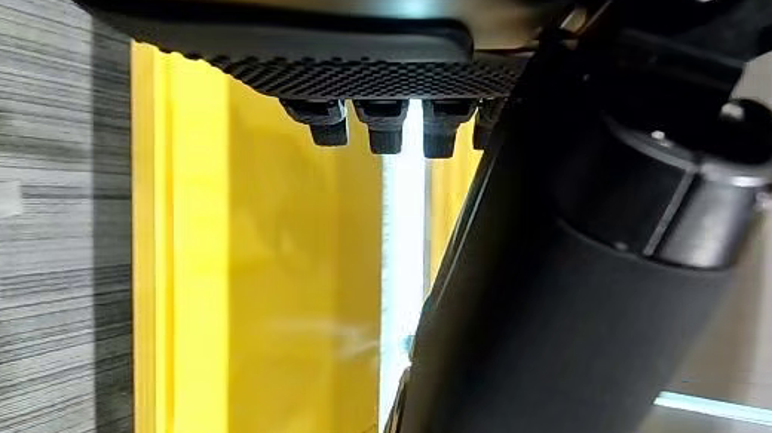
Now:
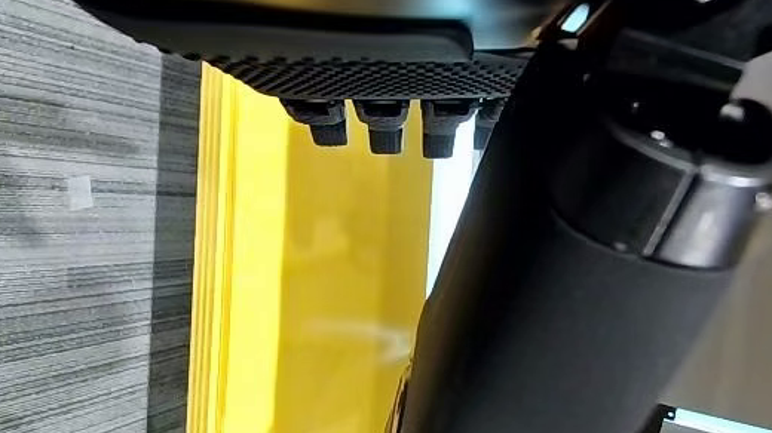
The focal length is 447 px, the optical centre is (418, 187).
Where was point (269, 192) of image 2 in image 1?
[212, 191]
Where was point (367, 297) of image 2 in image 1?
[321, 293]
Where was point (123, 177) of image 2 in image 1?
[55, 181]
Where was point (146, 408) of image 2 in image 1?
[94, 418]
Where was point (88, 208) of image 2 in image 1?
[18, 214]
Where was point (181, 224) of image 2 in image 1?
[120, 228]
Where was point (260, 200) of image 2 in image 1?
[203, 200]
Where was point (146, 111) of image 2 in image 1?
[76, 112]
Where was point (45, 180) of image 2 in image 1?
out of view
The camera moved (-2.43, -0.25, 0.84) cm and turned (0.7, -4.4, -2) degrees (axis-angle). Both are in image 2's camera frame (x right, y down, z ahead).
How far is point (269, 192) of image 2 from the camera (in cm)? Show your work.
Same point in image 1: (212, 191)
Lens distortion: small
With the camera's turn undone = (212, 191) rotated by (-0.7, 4.4, 2) degrees = (252, 190)
Parallax in x = 252 - 269 = -17 px
Pixels from centre = 252 - 418 = -166 px
Depth = (focal length × move right - pixels from centre × move ahead) / parallax = (447 × (-2.43) - (-166) × 0.84) / (-17) = (-1086.21 - (-139.44)) / (-17) = -946.77 / (-17) = 55.7 cm
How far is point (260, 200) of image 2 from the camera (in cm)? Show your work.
Same point in image 1: (203, 200)
Lens distortion: small
With the camera's turn undone = (203, 200) rotated by (-0.7, 4.4, 2) degrees = (243, 198)
Parallax in x = 243 - 260 = -17 px
Pixels from centre = 243 - 418 = -175 px
Depth = (focal length × move right - pixels from centre × move ahead) / parallax = (447 × (-2.43) - (-175) × 0.84) / (-17) = (-1086.21 - (-147)) / (-17) = -939.21 / (-17) = 55.2 cm
